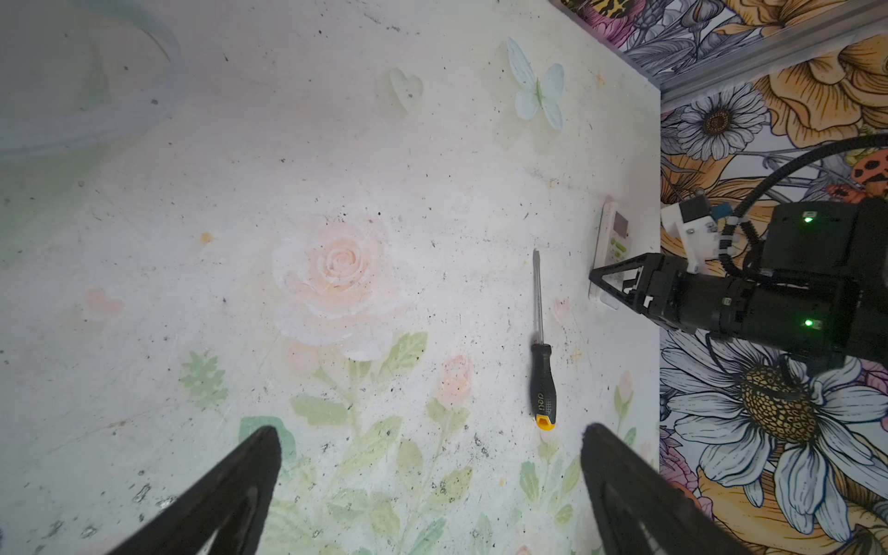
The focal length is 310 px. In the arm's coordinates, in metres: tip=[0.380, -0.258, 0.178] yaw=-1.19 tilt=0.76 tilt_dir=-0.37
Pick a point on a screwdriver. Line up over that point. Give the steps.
Screwdriver: at (540, 346)
Spot straight below the gripper: (311, 354)
Offset right in the picture ≈ 0.248 m
Offset up in the picture ≈ -0.018 m, ignoring height (the point only appears above the landing spot because of the viewpoint)
Picture right, in the arm's axes = (cos(yaw), sin(yaw)) = (cos(-1.19), sin(-1.19)) = (0.372, -0.928)
Picture up, in the arm's axes = (-sin(yaw), cos(yaw)) = (0.928, 0.372)
Move = offset right * picture right + offset up * picture up = 0.248 * (0.372, -0.928) + (-0.018) * (0.928, 0.372) = (0.076, -0.237) m
Target = tip + move = (0.380, -0.258) + (0.076, -0.237) = (0.456, -0.495) m
Distance to move = sqrt(0.076^2 + (-0.237)^2) = 0.249 m
Lined up to begin with (within 0.02 m)? 0.249 >= 0.02, so no
